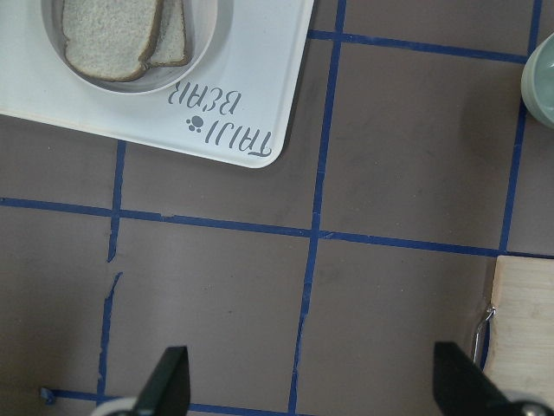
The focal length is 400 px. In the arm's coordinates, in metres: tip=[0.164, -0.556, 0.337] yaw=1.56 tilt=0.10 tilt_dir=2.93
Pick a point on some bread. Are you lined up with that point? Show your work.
Bread: at (110, 34)
Going straight down, the gripper lands at: (284, 250)
Offset right in the image ~ -0.189 m
Offset up in the image ~ 0.248 m
Image right, in the arm's axes = (cos(yaw), sin(yaw)) = (cos(1.56), sin(1.56)) = (0.011, 1.000)
Image up, in the arm's axes = (-sin(yaw), cos(yaw)) = (-1.000, 0.011)
Move = offset right * image right + offset up * image up = -0.189 * (0.011, 1.000) + 0.248 * (-1.000, 0.011) = (-0.250, -0.186) m
Goal = tip + move = (0.164, -0.556) + (-0.250, -0.186) = (-0.086, -0.742) m
Length of the move = sqrt((-0.250)**2 + (-0.186)**2) = 0.312 m
Lined up (within 0.02 m)? 0.312 >= 0.02, so no
